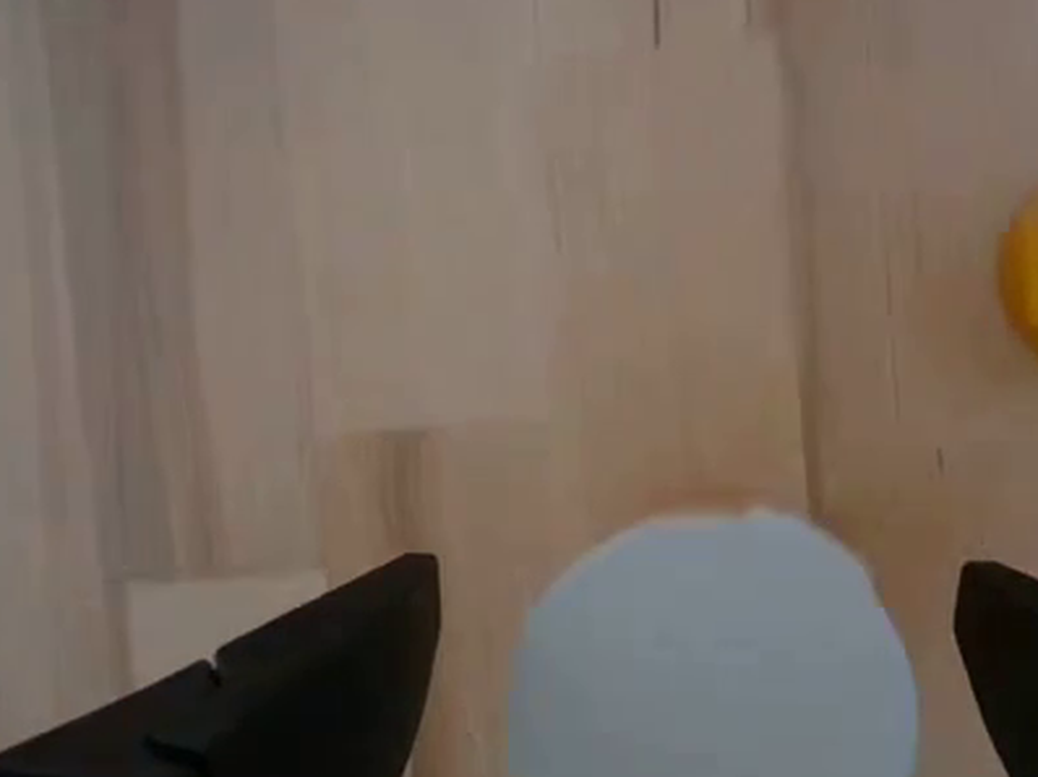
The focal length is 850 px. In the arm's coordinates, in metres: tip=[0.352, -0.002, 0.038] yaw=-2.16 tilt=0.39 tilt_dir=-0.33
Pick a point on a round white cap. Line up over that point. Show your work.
Round white cap: at (713, 739)
Spot straight below the gripper: (718, 605)
Offset right in the picture ~ -0.001 m
Offset up in the picture ~ -0.011 m
Picture right, in the arm's axes = (cos(yaw), sin(yaw)) = (cos(-2.16), sin(-2.16)) = (-0.556, -0.831)
Picture up, in the arm's axes = (-sin(yaw), cos(yaw)) = (0.831, -0.556)
Move = offset right * picture right + offset up * picture up = -0.001 * (-0.556, -0.831) + (-0.011) * (0.831, -0.556) = (-0.009, 0.007) m
Goal = tip + move = (0.352, -0.002) + (-0.009, 0.007) = (0.343, 0.005) m
Distance to move = sqrt((-0.009)**2 + 0.007**2) = 0.011 m
Lined up already (within 0.02 m)? 0.011 < 0.02, so yes
